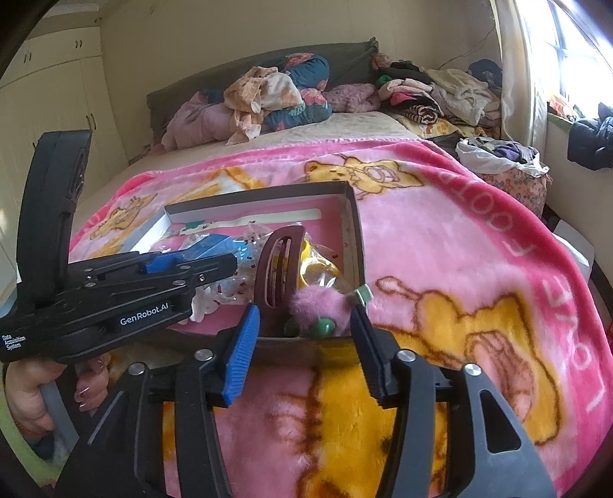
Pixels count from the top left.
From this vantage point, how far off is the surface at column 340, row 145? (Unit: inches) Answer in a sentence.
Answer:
From where the picture was taken, the surface at column 340, row 145 is about 22.7 inches away.
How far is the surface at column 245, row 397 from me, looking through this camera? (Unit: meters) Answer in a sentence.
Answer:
From the viewpoint of this photo, the surface at column 245, row 397 is 0.134 meters away.
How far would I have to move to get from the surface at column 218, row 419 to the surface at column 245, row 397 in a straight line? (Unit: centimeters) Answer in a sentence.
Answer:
The real-world distance between the surface at column 218, row 419 and the surface at column 245, row 397 is approximately 2.6 centimeters.
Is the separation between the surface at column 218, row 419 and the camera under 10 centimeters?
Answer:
No
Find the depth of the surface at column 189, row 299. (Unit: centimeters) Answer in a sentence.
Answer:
The surface at column 189, row 299 is at a depth of 10.6 centimeters.
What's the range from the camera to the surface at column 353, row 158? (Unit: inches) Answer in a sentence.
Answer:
The distance from the camera to the surface at column 353, row 158 is 18.7 inches.
